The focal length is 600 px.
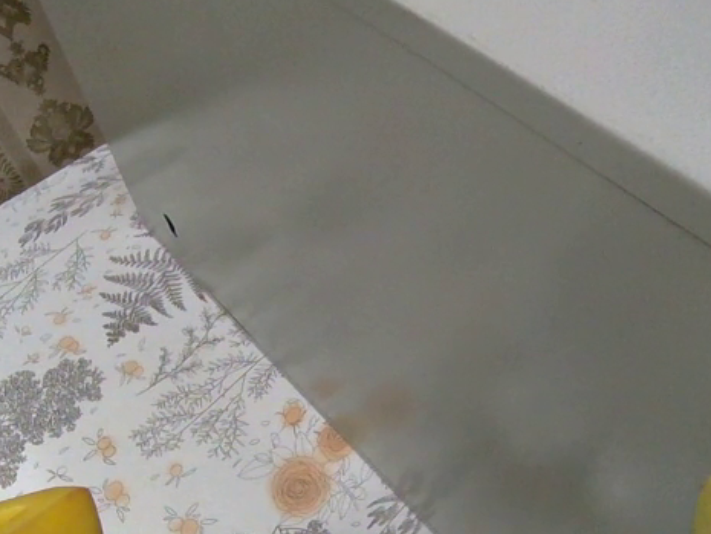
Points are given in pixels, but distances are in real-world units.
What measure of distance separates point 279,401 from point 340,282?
8.78 inches

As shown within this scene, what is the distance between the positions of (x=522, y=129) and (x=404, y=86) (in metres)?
0.036

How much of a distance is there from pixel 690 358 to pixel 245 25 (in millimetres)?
161

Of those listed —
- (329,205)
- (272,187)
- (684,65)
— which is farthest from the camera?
(272,187)

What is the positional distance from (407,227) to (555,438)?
0.083 meters

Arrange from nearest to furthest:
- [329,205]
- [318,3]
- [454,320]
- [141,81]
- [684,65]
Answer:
1. [684,65]
2. [318,3]
3. [454,320]
4. [329,205]
5. [141,81]

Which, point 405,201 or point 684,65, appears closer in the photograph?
point 684,65

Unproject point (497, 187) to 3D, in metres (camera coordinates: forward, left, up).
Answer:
(0.143, -0.034, 0.019)

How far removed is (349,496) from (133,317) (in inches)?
9.07

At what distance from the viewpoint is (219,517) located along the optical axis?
15.78 inches

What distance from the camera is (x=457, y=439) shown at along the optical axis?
25.4 centimetres

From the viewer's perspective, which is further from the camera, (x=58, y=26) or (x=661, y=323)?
(x=58, y=26)

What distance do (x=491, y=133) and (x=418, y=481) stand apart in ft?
0.850

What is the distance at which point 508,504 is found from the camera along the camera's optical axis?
252 millimetres

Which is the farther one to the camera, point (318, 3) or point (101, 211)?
point (101, 211)

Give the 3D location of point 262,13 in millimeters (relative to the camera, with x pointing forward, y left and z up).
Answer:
(182, 28, 76)

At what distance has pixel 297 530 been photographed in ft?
1.296

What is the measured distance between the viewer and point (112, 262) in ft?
1.735

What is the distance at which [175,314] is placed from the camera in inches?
19.57

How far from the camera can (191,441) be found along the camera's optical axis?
43.3 centimetres

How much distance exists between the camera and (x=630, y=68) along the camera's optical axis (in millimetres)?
121

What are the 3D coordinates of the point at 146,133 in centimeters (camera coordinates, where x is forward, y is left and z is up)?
(36.3, 12.4, 7.9)

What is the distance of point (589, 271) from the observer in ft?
0.439
